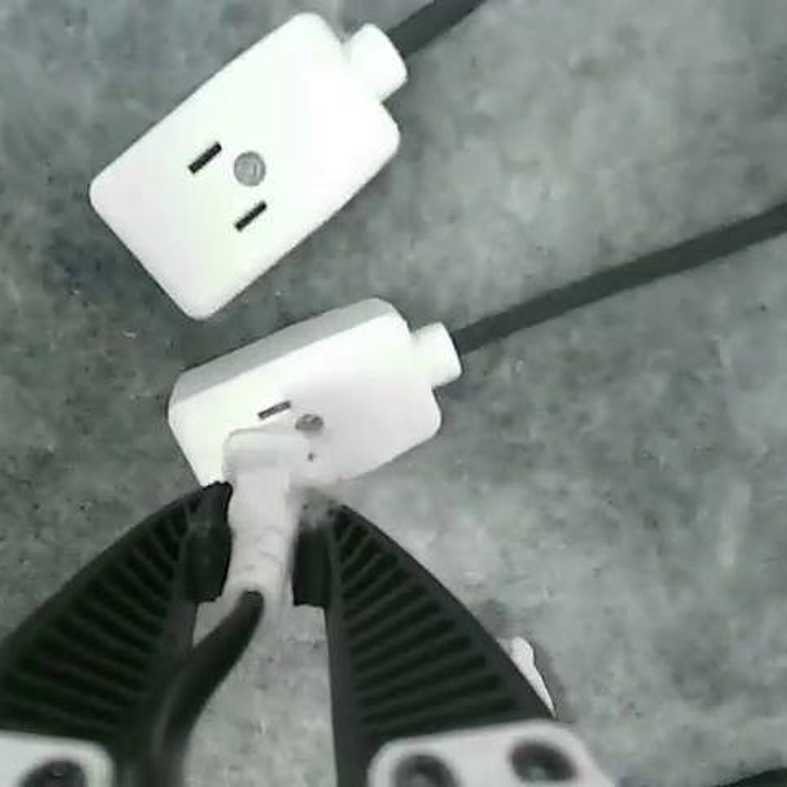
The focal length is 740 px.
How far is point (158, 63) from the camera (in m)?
0.14
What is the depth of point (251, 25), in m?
0.14
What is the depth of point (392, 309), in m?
0.14
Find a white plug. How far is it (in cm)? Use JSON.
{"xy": [269, 148], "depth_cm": 12.6}
